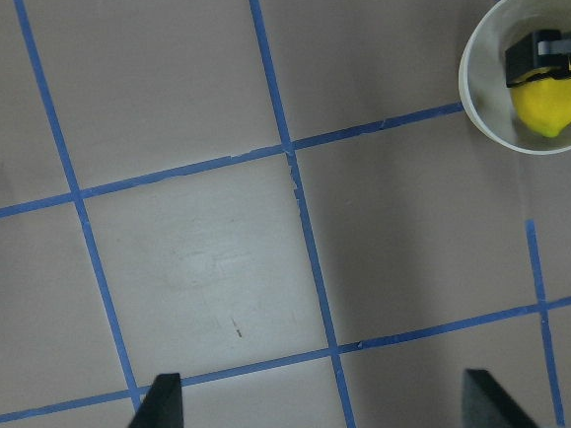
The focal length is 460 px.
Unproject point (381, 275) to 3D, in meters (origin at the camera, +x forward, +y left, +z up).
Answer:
(0.520, -0.109, -0.070)

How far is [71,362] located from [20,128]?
275 millimetres

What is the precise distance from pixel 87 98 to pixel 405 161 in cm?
35.6

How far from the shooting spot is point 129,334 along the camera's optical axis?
1.749 ft

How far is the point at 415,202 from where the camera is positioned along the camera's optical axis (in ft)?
1.670

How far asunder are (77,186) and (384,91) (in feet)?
1.165

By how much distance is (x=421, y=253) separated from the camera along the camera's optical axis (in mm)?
516

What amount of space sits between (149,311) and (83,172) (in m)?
0.174

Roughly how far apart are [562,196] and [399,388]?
0.931 ft

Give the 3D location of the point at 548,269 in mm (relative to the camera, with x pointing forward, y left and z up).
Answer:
(517, -298, -63)

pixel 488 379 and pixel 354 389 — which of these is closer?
pixel 488 379

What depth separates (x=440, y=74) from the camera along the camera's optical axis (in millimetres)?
492

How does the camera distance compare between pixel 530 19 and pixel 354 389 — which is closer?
pixel 530 19

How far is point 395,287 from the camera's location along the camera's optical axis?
0.521m

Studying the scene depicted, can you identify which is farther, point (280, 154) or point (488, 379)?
point (280, 154)

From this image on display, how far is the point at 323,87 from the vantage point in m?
0.495

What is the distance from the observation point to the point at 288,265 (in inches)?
20.47

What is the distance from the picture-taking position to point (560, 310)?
1.715 ft

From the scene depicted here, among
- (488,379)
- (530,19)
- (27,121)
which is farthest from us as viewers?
(27,121)

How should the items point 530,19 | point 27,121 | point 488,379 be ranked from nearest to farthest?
point 488,379 → point 530,19 → point 27,121

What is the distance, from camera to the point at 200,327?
0.531 metres

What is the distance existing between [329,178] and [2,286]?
398 mm

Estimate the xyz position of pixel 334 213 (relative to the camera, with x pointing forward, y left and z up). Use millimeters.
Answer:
(511, -55, 1)
